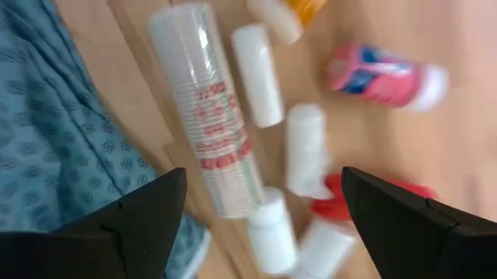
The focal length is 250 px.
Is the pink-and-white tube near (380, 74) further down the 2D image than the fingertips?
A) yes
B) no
B) no
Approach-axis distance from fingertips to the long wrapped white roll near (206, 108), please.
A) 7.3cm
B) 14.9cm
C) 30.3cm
A) 7.3cm
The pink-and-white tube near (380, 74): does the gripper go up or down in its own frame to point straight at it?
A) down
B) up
B) up
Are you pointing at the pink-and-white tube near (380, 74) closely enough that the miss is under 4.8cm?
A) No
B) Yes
A) No
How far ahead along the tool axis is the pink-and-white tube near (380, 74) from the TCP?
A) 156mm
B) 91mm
B) 91mm
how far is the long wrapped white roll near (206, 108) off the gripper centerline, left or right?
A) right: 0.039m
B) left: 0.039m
B) left: 0.039m
